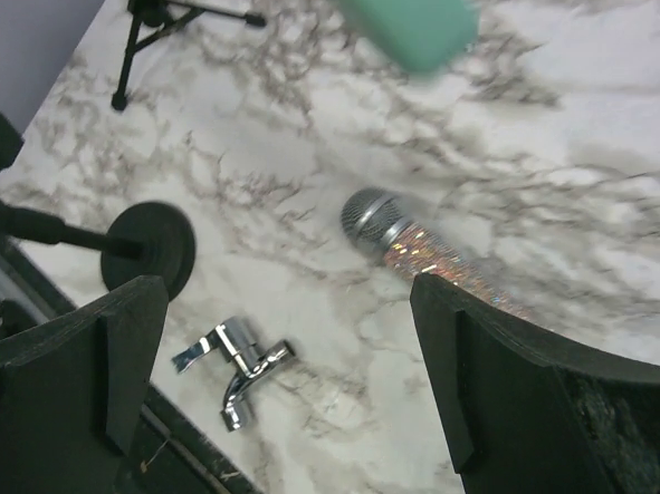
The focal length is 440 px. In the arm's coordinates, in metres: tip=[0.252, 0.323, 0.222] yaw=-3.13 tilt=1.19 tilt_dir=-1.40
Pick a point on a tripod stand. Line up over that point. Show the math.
Tripod stand: at (150, 6)
Spot straight below the gripper: (401, 325)
Error right in the image ≈ -0.224 m
Error up in the image ≈ 0.331 m
Image right, in the arm's axes = (cos(yaw), sin(yaw)) = (cos(-3.13), sin(-3.13)) = (-1.000, -0.012)
Image up, in the arm's axes = (-sin(yaw), cos(yaw)) = (0.012, -1.000)
Move = error right * image right + error up * image up = -0.224 * (-1.000, -0.012) + 0.331 * (0.012, -1.000) = (0.228, -0.328) m
Goal = tip + move = (0.252, 0.323) + (0.228, -0.328) = (0.480, -0.005) m
Length of the move = sqrt(0.228^2 + (-0.328)^2) = 0.399 m
Lined up before the move (within 0.02 m)? 0.399 >= 0.02, so no
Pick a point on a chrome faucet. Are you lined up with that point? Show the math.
Chrome faucet: at (231, 337)
Spot straight below the gripper: (401, 325)
Error right in the image ≈ -0.134 m
Error up in the image ≈ -0.005 m
Image right, in the arm's axes = (cos(yaw), sin(yaw)) = (cos(-3.13), sin(-3.13)) = (-1.000, -0.012)
Image up, in the arm's axes = (-sin(yaw), cos(yaw)) = (0.012, -1.000)
Move = error right * image right + error up * image up = -0.134 * (-1.000, -0.012) + (-0.005) * (0.012, -1.000) = (0.134, 0.007) m
Goal = tip + move = (0.252, 0.323) + (0.134, 0.007) = (0.386, 0.330) m
Length of the move = sqrt(0.134^2 + 0.007^2) = 0.134 m
Lined up (within 0.02 m)? 0.134 >= 0.02, so no
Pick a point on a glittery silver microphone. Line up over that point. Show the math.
Glittery silver microphone: at (378, 225)
Spot straight below the gripper: (401, 325)
Error right in the image ≈ -0.002 m
Error up in the image ≈ 0.066 m
Image right, in the arm's axes = (cos(yaw), sin(yaw)) = (cos(-3.13), sin(-3.13)) = (-1.000, -0.012)
Image up, in the arm's axes = (-sin(yaw), cos(yaw)) = (0.012, -1.000)
Move = error right * image right + error up * image up = -0.002 * (-1.000, -0.012) + 0.066 * (0.012, -1.000) = (0.003, -0.066) m
Goal = tip + move = (0.252, 0.323) + (0.003, -0.066) = (0.255, 0.257) m
Length of the move = sqrt(0.003^2 + (-0.066)^2) = 0.066 m
Lined up before the move (within 0.02 m)? 0.066 >= 0.02, so no
